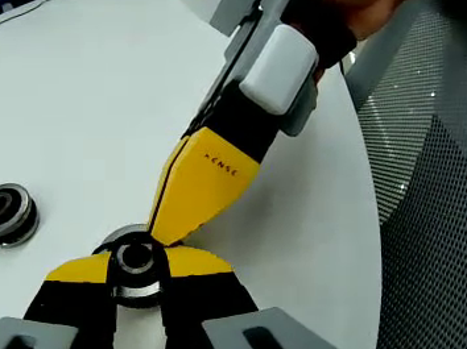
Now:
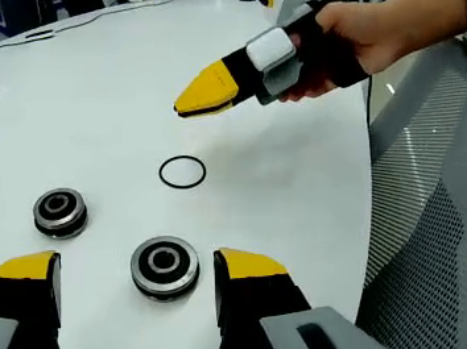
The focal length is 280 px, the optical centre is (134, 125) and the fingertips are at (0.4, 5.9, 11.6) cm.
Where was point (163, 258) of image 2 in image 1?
[134, 255]
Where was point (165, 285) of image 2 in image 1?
[142, 288]
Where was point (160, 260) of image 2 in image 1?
[131, 257]
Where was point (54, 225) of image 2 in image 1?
out of view
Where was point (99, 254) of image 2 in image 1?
[55, 259]
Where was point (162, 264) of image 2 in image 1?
[135, 262]
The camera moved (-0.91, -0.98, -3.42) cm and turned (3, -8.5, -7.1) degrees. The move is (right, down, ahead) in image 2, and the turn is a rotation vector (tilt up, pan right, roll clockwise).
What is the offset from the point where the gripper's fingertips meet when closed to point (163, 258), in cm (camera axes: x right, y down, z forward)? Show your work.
Match in image 1: (134, 255)
Lens distortion: too large to triangulate
Estimated depth ≈ 15.6 cm
Right of the camera ≈ 1.8 cm
Down from the camera ≈ 8.1 cm
Offset = (right, down, depth) − fingertips = (1.8, 8.1, 15.6) − (0.4, 5.9, 11.6) = (1.4, 2.2, 4.0) cm
Would closing now pinch that exact spot? no
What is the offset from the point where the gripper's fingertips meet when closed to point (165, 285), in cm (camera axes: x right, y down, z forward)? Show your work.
Match in image 1: (142, 288)
Lens distortion: too large to triangulate
Estimated depth ≈ 14.1 cm
Right of the camera ≈ 1.8 cm
Down from the camera ≈ 9.2 cm
Offset = (right, down, depth) − fingertips = (1.8, 9.2, 14.1) − (0.4, 5.9, 11.6) = (1.4, 3.3, 2.5) cm
Would closing now pinch that exact spot? no
